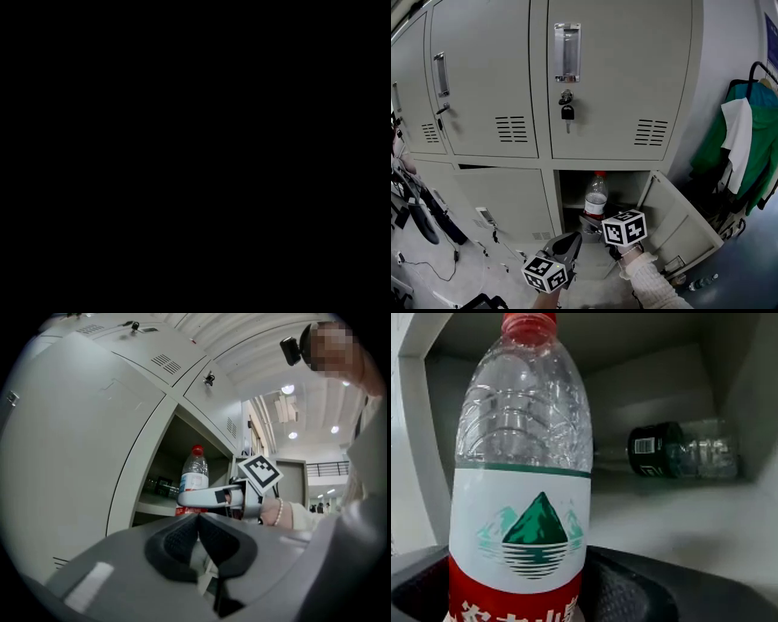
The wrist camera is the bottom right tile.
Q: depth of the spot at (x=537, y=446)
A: 66 mm
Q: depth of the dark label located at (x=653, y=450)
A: 282 mm
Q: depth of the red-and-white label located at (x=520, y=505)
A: 60 mm
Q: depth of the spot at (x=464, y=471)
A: 60 mm
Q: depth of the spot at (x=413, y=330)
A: 68 mm
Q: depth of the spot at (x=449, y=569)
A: 60 mm
